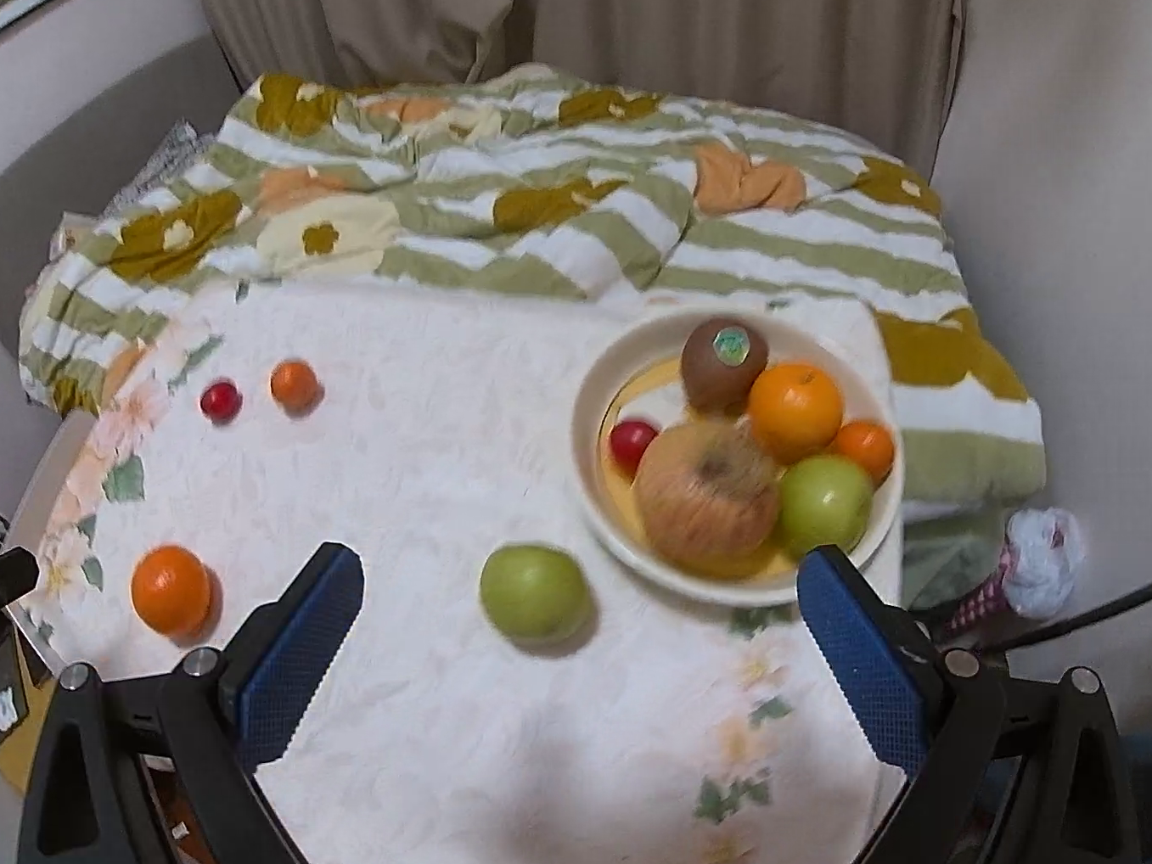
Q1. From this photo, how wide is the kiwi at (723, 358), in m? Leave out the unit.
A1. 0.047

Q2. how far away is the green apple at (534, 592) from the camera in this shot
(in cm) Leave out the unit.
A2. 21.7

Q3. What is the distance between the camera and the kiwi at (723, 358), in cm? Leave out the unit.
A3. 29.6

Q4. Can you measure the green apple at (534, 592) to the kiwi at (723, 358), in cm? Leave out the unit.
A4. 17.0

